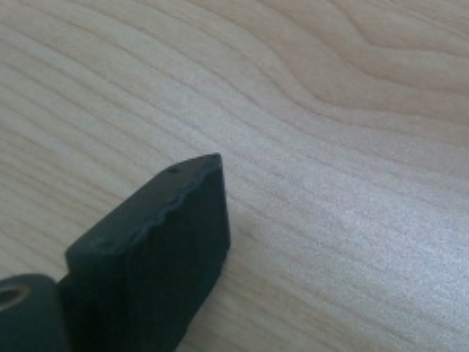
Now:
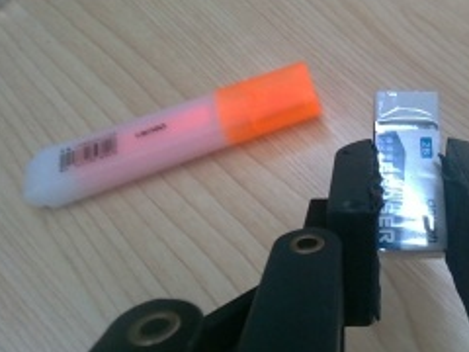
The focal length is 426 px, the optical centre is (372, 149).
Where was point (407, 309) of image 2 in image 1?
[350, 17]
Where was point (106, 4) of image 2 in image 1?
out of view
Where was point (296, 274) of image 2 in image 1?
on the gripper
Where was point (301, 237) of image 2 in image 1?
on the gripper
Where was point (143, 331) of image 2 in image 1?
on the gripper
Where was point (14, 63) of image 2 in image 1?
out of view
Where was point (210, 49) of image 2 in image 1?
out of view
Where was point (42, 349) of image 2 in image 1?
out of view
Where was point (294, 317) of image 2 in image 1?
on the gripper
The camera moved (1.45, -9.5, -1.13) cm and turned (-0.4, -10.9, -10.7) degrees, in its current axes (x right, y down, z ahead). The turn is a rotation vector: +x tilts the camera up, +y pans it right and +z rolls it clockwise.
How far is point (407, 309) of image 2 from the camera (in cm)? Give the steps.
In image 1: (350, 17)
Lens distortion: small
Without the rotation = (350, 17) rotated by (0.4, 10.9, 10.7) degrees = (457, 18)
Parallax in y = 18 - 309 = -291 px
Pixels from centre = 18 - 149 = -131 px
Depth = (focal length * move down - pixels from centre * move ahead) / parallax = (426 * (-9.5) - (-131) * (-1.13)) / (-291) = (-4047 - 148.03) / (-291) = -4195.03 / (-291) = 14.4 cm
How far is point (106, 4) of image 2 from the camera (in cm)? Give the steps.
In image 1: out of view, so can't triangulate
Depth by eye: about 23.0 cm
